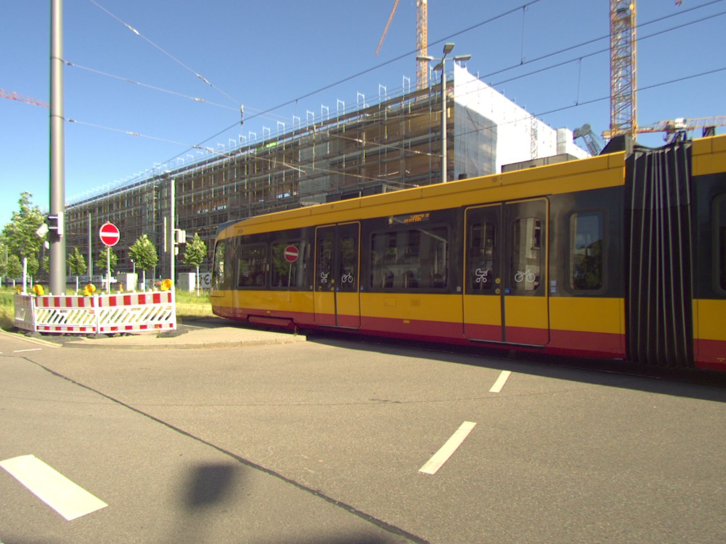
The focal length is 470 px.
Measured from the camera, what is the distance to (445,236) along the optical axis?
430 inches

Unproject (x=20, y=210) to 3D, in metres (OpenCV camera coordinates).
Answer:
(-16.96, -2.98, 22.20)

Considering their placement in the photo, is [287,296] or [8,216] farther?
[8,216]

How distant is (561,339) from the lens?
301 inches

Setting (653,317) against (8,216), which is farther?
(8,216)

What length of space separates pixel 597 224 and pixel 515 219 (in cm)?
127

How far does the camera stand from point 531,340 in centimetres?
796

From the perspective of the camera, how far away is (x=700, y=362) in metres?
6.52

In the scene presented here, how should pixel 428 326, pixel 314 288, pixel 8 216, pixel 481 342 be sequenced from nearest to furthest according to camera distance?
pixel 481 342
pixel 428 326
pixel 314 288
pixel 8 216

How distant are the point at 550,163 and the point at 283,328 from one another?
8.12 m

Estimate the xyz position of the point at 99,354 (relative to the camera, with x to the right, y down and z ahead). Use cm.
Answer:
(-539, 163, 928)

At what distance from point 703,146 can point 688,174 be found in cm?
39

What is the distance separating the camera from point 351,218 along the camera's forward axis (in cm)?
1074

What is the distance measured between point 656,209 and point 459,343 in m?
3.74

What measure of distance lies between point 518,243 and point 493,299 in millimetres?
1010

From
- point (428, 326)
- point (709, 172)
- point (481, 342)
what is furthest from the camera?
point (428, 326)

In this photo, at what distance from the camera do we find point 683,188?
260 inches

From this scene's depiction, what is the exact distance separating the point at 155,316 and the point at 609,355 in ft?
57.9

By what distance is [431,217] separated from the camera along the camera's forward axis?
9321 millimetres

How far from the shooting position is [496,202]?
8.37m

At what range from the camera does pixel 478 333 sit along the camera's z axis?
28.1ft

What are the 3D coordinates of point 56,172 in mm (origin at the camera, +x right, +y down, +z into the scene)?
(-8130, -2556, 11978)

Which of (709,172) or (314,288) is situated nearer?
(709,172)
